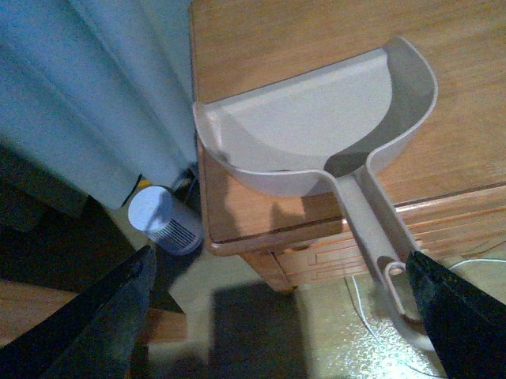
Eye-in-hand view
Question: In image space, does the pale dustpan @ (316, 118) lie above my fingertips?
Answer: yes

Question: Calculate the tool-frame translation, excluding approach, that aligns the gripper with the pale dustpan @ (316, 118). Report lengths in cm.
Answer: right 6.0 cm and down 3.0 cm

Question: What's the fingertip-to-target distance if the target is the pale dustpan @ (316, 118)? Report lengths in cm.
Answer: 26.5 cm

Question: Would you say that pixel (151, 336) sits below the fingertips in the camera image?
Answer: yes

